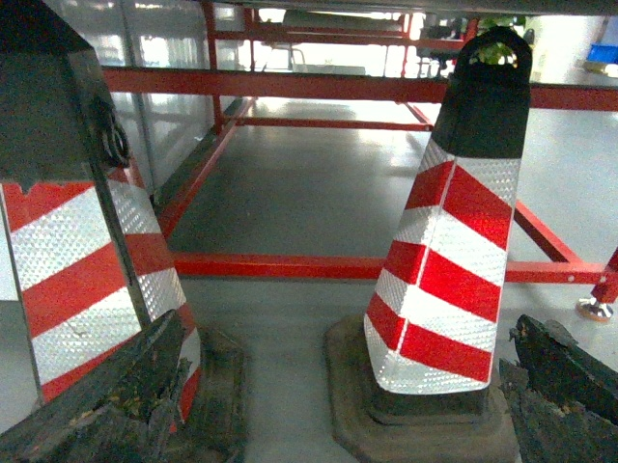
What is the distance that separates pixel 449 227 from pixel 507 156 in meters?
0.116

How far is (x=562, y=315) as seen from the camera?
3.215ft

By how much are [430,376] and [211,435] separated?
0.363m

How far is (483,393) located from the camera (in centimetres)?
67.3

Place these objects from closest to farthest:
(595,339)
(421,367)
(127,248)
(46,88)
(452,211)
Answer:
(46,88) < (127,248) < (452,211) < (421,367) < (595,339)

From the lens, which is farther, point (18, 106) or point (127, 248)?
point (127, 248)

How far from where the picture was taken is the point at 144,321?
1.566ft

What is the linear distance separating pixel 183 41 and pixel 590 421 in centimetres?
176.7

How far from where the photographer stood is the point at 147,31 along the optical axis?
118.5 cm

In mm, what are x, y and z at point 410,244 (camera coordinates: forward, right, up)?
(595, 141, -6)

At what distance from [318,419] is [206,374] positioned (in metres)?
0.219

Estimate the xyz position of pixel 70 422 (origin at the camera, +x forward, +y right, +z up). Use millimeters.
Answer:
(63, -40, -30)

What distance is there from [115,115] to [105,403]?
0.456 metres

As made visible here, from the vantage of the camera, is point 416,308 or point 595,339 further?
point 595,339

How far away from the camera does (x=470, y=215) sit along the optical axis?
53.1 cm

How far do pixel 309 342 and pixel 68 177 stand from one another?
598 mm

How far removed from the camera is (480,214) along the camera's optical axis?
0.531m

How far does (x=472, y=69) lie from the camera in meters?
0.484

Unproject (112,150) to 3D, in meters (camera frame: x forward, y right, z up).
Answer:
(0.432, -0.228, 0.100)

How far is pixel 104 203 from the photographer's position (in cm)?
42.2

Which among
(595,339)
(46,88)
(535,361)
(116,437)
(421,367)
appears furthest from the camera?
(595,339)

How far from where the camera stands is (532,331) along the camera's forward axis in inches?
3.89

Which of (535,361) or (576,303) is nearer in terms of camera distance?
(535,361)
